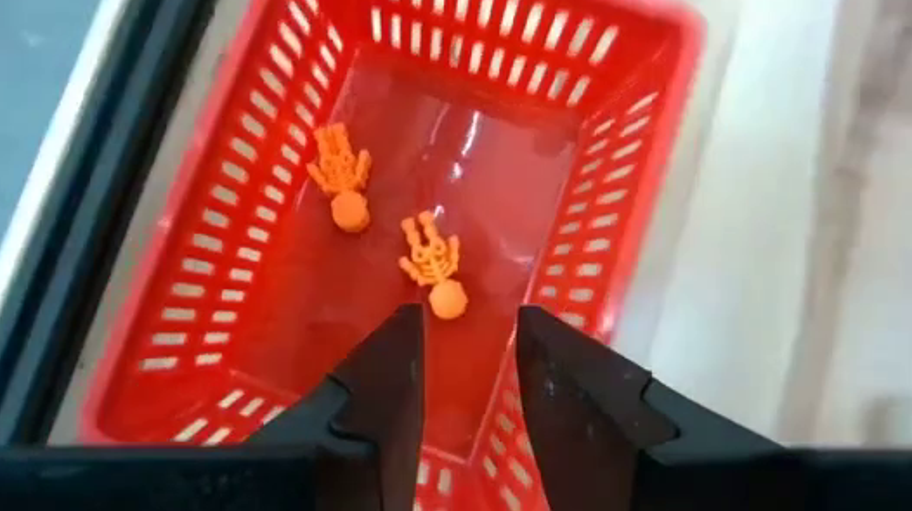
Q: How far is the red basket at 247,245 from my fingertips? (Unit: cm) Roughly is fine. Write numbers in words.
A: nine centimetres
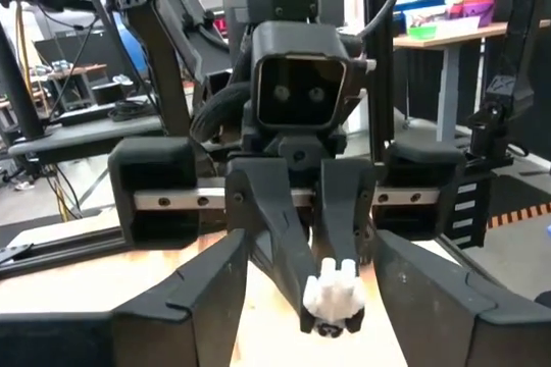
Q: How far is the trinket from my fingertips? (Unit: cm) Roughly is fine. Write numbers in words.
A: two centimetres
